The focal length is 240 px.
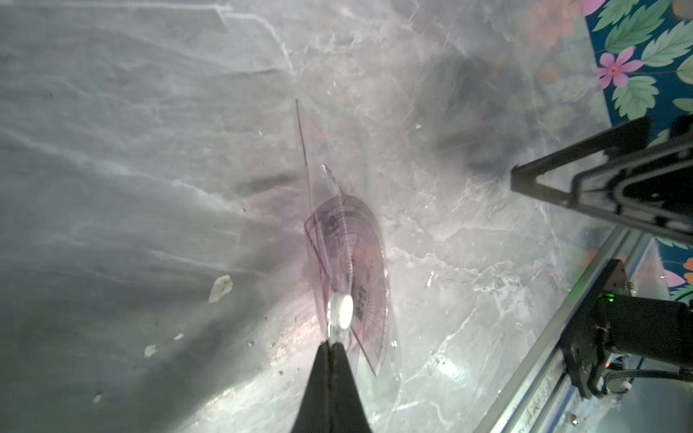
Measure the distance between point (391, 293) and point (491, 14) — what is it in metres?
0.304

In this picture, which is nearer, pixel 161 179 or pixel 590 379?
pixel 161 179

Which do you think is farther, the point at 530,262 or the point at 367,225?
the point at 530,262

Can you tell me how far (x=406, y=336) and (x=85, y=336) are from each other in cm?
17.2

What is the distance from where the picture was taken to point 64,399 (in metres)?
0.093

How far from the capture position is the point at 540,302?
10.15 inches

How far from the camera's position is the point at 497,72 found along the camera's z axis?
0.259m

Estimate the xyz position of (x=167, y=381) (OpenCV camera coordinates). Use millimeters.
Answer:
(-75, 69, 108)

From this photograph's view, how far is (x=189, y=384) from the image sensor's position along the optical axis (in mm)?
111

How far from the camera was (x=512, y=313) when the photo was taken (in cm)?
23.2

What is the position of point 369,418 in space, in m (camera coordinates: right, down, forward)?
(0.022, 0.118, 0.152)

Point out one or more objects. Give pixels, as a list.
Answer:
- protractor (361, 270)

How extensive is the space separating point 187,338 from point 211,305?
1.6cm

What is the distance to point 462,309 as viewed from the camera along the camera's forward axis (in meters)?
0.200

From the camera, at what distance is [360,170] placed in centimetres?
16.5

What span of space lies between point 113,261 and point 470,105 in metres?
0.283

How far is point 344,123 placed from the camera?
0.163 metres

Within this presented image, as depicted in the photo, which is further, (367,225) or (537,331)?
(537,331)
